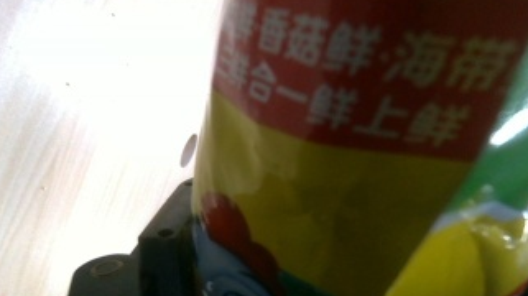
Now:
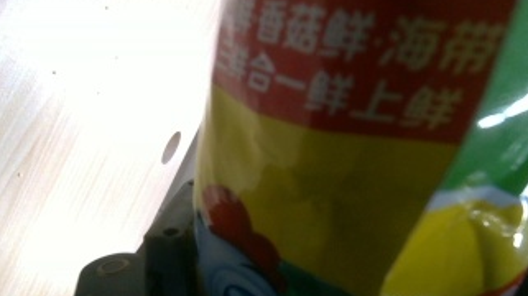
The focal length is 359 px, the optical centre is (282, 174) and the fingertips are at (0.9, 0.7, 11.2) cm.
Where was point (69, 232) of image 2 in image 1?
[97, 241]
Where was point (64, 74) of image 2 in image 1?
[78, 85]
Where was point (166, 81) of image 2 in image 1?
[177, 84]
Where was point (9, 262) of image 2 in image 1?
[41, 274]
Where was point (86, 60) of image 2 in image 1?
[97, 68]
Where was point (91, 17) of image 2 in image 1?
[97, 25]
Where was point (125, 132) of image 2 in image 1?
[142, 138]
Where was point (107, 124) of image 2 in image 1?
[123, 131]
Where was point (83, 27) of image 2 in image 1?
[91, 35]
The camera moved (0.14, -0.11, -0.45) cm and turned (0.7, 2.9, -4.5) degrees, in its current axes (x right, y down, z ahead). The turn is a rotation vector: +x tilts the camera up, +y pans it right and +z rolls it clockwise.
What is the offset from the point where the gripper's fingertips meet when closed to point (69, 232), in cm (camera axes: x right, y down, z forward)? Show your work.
In image 1: (97, 241)
Lens distortion: small
Corrected for the turn = (97, 241) rotated by (-0.7, -2.9, 4.5) degrees = (68, 232)
Parallax in x = 68 − 69 = -1 px, too small to triangulate
Estimated depth ≈ 28.6 cm
Right of the camera ≈ -17.1 cm
Down from the camera ≈ 4.7 cm
Offset = (right, down, depth) − fingertips = (-17.1, 4.7, 28.6) − (0.9, 0.7, 11.2) = (-18.0, 4.0, 17.4) cm
Would the fingertips close on that exact spot? no
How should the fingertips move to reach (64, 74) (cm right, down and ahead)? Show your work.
In image 1: (78, 85)
Lens distortion: small
Corrected for the turn = (78, 85) rotated by (-0.7, -2.9, 4.5) degrees = (62, 70)
Parallax in y = 70 − 74 = -4 px, too small to triangulate
Estimated depth ≈ 20.0 cm
Right of the camera = (x − centre x) × depth ÷ focal length = (64 − 282) × 20.0 ÷ 359 = -12.1 cm
Down from the camera = (y − centre y) × depth ÷ focal length = (74 − 174) × 20.0 ÷ 359 = -5.6 cm
Offset = (right, down, depth) − fingertips = (-12.1, -5.6, 20.0) − (0.9, 0.7, 11.2) = (-13.0, -6.3, 8.8) cm
Would the fingertips close on that exact spot? no
